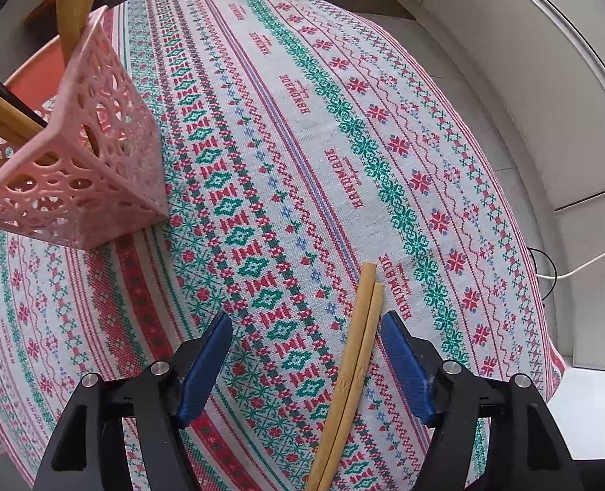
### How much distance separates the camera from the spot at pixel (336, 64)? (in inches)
The depth is 5.8 inches.

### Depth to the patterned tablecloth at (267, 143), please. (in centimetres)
It's 13.1 centimetres away.

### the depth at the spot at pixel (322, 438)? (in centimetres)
Depth: 10.5 centimetres.

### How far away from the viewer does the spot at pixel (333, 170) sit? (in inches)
That's 5.2 inches.

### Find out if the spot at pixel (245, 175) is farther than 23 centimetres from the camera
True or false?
False

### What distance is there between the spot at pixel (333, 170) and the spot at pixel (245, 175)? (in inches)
approx 1.8 inches

